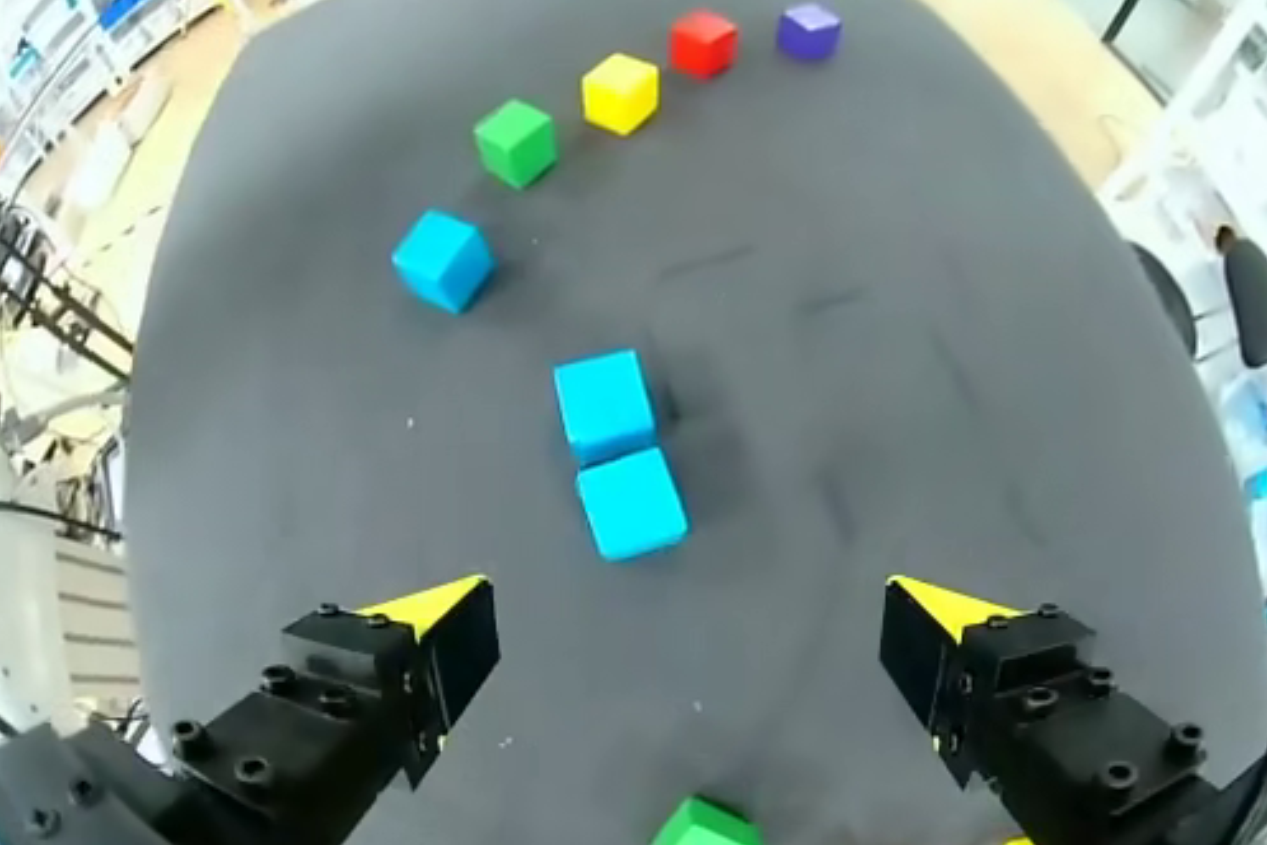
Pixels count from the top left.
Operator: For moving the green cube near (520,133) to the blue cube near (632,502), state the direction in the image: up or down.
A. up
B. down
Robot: B.
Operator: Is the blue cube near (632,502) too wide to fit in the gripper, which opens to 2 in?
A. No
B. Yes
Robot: A.
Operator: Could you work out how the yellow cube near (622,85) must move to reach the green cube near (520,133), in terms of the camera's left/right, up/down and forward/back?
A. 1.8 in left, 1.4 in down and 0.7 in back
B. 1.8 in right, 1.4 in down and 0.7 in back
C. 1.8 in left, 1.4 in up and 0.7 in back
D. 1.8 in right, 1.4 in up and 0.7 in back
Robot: A.
